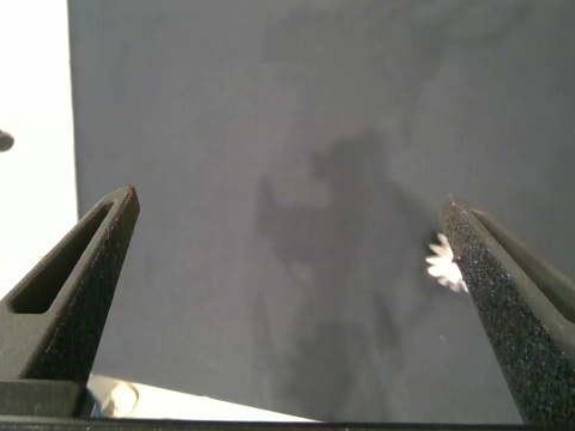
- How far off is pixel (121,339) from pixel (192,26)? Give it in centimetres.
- About 31.8 cm
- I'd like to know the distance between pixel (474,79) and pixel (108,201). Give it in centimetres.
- About 29.0 cm
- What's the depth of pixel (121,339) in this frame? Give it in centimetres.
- About 40.0 cm
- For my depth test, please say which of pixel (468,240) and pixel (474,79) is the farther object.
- Pixel (474,79)
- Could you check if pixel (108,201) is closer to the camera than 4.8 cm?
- No
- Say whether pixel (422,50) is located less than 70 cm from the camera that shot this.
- Yes
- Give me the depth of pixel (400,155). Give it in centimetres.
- About 32.2 cm
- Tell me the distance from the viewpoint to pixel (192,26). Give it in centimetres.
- About 32.8 cm
